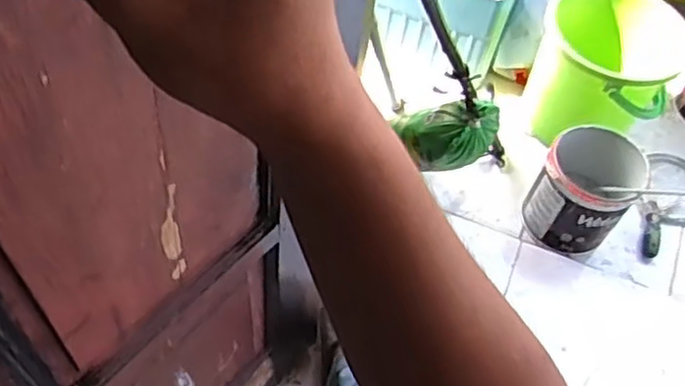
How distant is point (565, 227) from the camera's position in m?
1.285

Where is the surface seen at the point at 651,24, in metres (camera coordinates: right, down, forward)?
(0.649, -0.348, 1.522)

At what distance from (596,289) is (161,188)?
1.064 meters

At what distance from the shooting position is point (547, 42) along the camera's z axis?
1.414 m

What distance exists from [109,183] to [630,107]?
3.870ft

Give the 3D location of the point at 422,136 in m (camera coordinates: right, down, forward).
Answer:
(0.131, -0.090, 1.168)

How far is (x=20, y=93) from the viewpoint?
0.338 metres

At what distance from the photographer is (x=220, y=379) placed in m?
0.855

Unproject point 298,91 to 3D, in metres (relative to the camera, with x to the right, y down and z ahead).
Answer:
(-0.013, -0.028, 0.195)

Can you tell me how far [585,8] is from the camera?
151.0cm

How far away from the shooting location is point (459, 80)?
1112 millimetres

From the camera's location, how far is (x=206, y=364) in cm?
78.6

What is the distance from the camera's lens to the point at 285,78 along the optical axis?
0.626 ft

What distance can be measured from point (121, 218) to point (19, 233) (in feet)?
0.286

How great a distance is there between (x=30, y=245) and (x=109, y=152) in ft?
0.243

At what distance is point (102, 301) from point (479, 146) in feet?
2.461

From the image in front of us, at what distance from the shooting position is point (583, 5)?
1509 millimetres

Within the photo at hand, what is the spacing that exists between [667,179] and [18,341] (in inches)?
56.23
